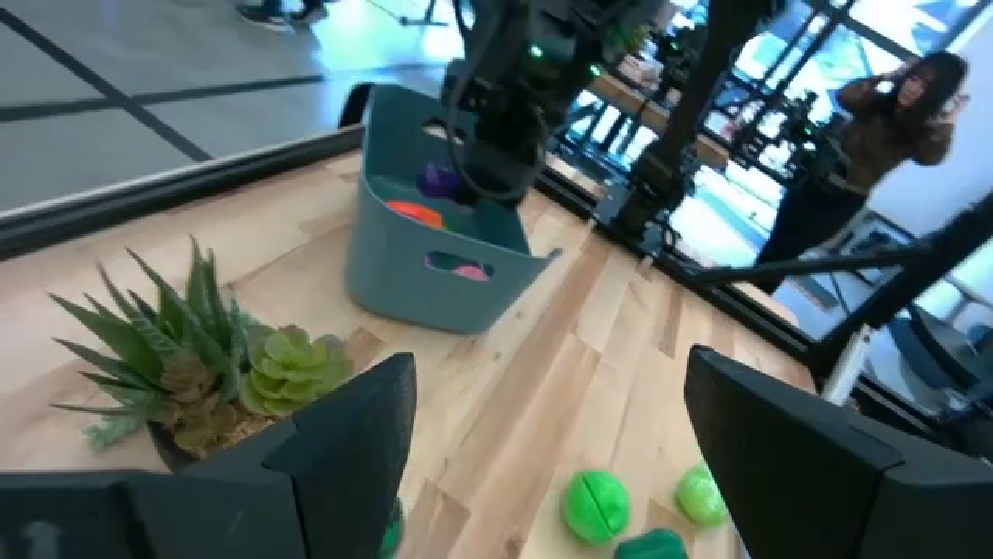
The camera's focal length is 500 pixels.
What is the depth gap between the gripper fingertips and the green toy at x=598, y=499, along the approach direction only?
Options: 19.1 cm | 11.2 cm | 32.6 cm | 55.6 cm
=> 19.1 cm
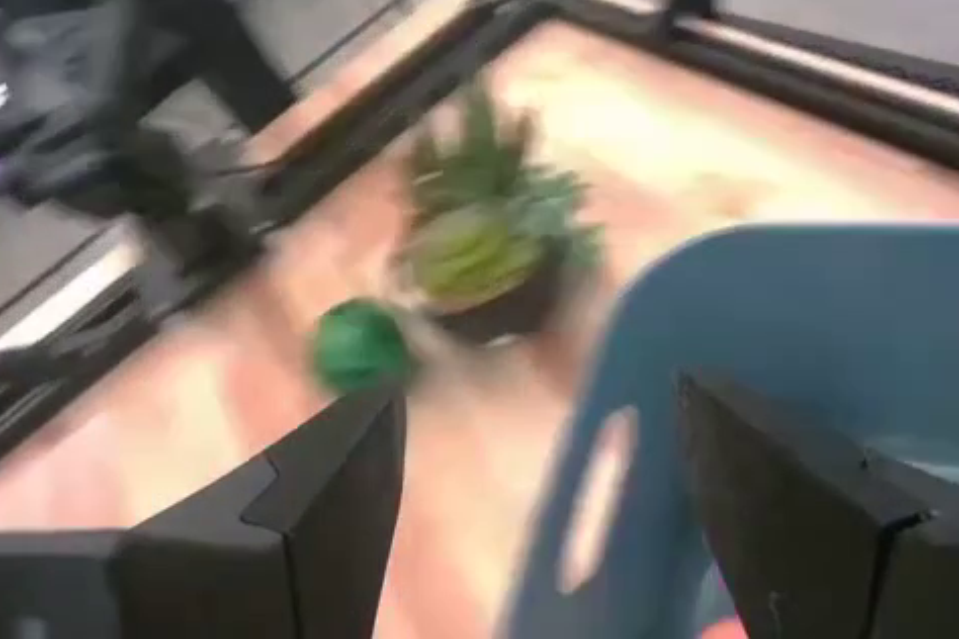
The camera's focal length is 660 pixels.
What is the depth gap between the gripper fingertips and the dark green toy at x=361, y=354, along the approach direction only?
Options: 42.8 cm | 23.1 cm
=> 23.1 cm
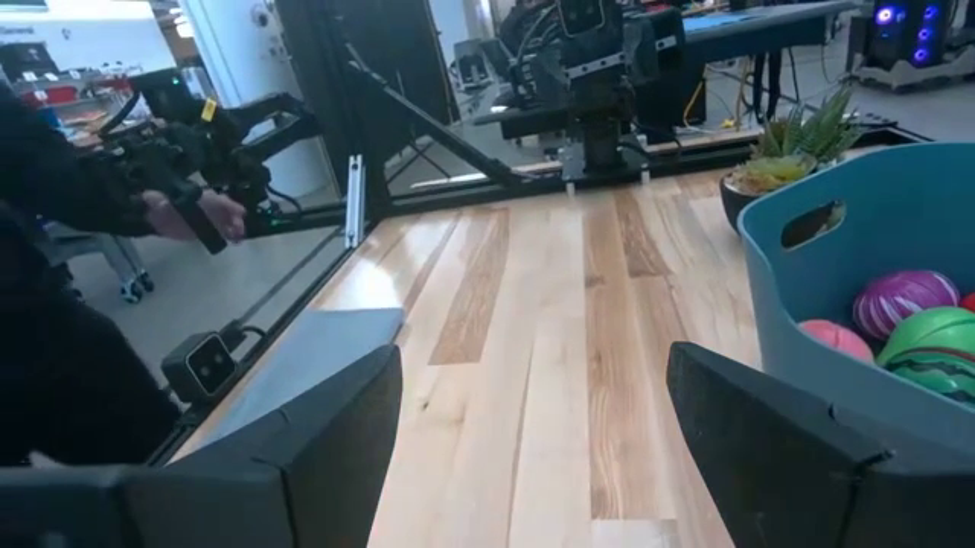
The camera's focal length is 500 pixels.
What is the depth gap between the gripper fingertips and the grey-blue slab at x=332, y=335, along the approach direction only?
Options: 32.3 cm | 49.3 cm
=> 32.3 cm
